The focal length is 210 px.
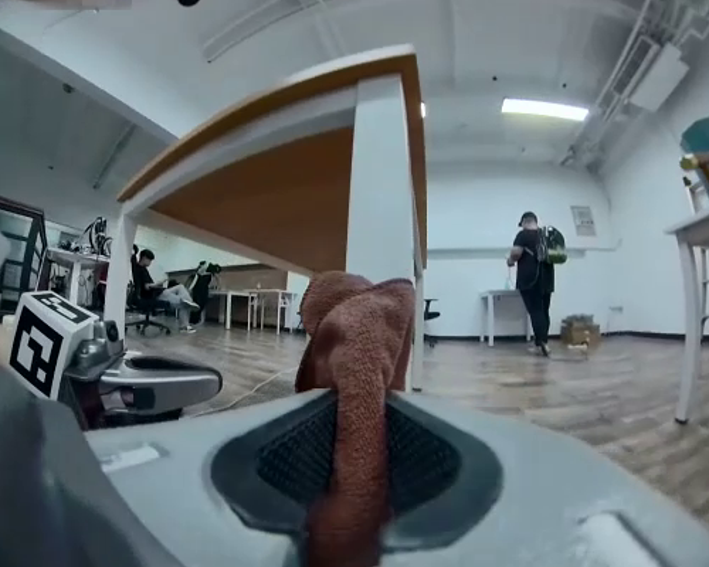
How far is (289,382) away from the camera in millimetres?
1224

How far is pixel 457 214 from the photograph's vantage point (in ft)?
10.230

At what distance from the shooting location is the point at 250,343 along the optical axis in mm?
2410

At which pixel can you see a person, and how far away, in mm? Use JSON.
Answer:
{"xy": [533, 272], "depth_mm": 1897}

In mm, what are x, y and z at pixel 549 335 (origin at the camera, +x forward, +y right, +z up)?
(2512, 2970, -793)

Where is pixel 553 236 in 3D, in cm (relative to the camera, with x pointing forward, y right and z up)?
(173.8, 211.6, 51.4)

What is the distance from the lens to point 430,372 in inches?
58.69

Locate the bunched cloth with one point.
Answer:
(356, 345)

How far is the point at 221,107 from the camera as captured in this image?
2030 millimetres

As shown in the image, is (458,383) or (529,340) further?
(529,340)

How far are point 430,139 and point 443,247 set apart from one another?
1789 mm

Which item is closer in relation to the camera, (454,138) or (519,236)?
(519,236)

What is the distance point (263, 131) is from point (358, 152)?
0.156 m

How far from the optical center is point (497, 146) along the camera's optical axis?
2.610m

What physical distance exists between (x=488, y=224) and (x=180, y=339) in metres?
4.541

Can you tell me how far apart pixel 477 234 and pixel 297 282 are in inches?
124.30

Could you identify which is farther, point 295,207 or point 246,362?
point 246,362

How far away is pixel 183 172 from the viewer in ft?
0.961

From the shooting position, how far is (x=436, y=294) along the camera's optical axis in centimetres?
318.2
